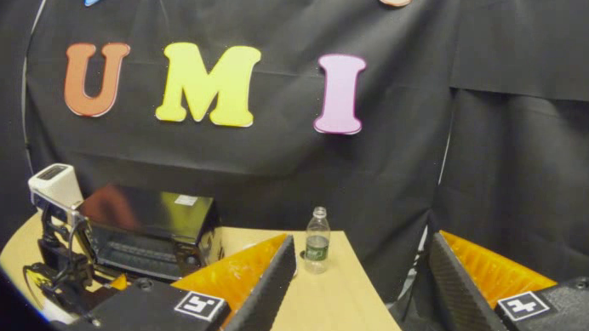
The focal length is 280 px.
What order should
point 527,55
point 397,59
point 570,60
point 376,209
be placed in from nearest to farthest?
1. point 570,60
2. point 527,55
3. point 397,59
4. point 376,209

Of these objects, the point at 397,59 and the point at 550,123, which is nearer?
the point at 550,123

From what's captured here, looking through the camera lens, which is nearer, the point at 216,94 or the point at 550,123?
the point at 550,123

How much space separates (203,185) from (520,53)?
3.726ft

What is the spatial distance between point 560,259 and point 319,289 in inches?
23.72

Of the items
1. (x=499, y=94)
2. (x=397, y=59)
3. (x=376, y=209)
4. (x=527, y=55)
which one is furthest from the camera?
(x=376, y=209)

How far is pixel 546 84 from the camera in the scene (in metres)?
0.445

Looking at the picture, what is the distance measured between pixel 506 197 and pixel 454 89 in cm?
52.6

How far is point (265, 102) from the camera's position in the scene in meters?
0.894

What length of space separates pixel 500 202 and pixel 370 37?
0.757 meters

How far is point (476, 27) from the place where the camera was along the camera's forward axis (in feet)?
2.319

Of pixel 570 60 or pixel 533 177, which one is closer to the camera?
pixel 570 60

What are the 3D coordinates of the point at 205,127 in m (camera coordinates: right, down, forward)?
(-0.310, -0.138, 0.904)

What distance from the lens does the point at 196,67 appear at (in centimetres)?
85.2

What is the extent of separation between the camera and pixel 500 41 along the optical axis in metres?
0.598

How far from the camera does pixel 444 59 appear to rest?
2.836 feet

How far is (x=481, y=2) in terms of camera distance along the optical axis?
0.660 meters

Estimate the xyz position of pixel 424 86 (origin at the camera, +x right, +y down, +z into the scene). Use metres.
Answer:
(0.474, -0.329, 0.895)

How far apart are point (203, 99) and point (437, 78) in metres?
0.858

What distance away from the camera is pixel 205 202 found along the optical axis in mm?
659

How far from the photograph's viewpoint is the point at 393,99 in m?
0.919

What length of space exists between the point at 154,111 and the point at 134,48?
0.273m

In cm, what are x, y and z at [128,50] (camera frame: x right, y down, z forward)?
(-62.7, -41.9, 77.0)
